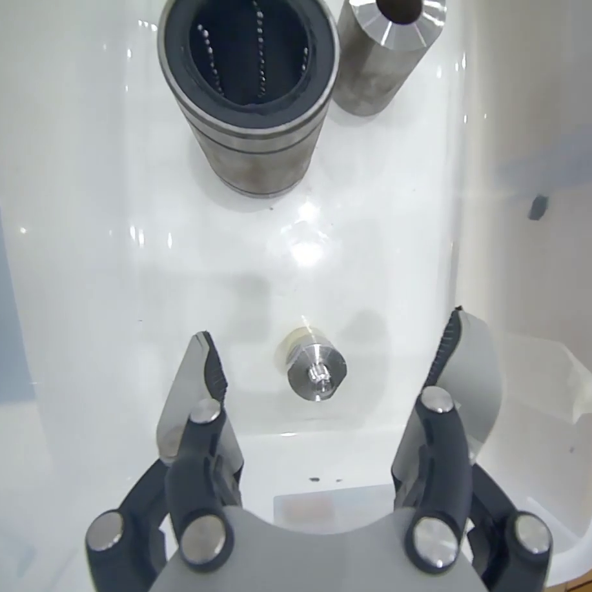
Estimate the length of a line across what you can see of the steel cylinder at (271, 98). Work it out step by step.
Actual size ≈ 4.3 cm
Endpoints: (175, 98), (329, 98)
Size in the image = 329 − 175 = 154 px
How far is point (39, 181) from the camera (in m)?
0.131
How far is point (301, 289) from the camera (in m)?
0.166
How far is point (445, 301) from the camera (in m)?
0.182
